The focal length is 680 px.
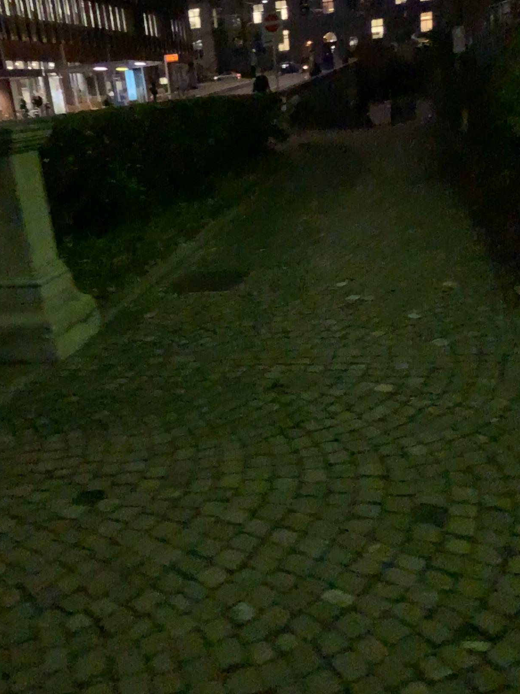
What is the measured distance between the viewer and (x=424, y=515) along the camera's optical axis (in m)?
2.37

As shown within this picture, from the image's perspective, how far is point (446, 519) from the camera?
2342 millimetres

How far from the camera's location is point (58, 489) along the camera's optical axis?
2809 millimetres

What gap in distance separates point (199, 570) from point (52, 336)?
253 cm

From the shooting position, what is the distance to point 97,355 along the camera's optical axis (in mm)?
4269

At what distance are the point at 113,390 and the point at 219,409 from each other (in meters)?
0.73

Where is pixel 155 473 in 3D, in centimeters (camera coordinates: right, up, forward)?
(-44, -53, 284)

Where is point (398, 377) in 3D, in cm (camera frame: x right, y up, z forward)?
(70, -16, 346)

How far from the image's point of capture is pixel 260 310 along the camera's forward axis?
473cm

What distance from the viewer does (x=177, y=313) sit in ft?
16.1

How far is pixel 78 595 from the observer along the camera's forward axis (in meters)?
2.15

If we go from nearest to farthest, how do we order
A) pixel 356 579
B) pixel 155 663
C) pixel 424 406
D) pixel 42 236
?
pixel 155 663
pixel 356 579
pixel 424 406
pixel 42 236

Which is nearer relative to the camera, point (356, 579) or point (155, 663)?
point (155, 663)

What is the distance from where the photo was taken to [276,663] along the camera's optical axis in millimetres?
1813

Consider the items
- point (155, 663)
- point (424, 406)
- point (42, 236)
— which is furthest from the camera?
point (42, 236)

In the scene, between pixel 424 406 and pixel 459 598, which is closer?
pixel 459 598

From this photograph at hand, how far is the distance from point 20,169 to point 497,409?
3.03 meters

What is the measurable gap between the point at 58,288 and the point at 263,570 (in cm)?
282

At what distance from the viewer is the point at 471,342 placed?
3807mm

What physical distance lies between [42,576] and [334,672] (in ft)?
3.45

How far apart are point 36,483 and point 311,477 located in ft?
3.87

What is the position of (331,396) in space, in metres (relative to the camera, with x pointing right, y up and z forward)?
(0.35, -0.24, 3.32)

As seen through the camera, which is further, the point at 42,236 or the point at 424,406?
the point at 42,236
